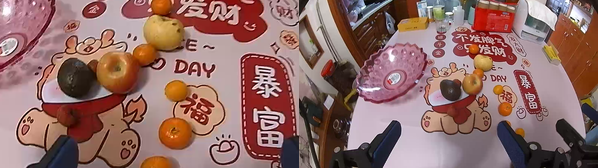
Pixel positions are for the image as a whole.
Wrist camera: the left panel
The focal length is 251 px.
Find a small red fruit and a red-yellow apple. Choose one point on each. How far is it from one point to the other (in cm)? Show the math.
Small red fruit: at (66, 114), depth ≈ 33.3 cm
Red-yellow apple: at (118, 72), depth ≈ 36.3 cm
Offset across the image ≈ 9.7 cm
Depth offset = 36.3 − 33.3 = 3.0 cm
Straight-line distance = √(offset across the image² + depth offset²) = √(9.7² + 3.0²) = 10.2 cm
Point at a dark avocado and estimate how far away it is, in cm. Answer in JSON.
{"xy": [75, 77], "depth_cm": 35.2}
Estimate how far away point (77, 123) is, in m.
0.351
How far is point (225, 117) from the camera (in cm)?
37.3
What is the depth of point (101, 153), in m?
0.325
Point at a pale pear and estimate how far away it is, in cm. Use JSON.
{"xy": [163, 31], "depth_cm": 41.7}
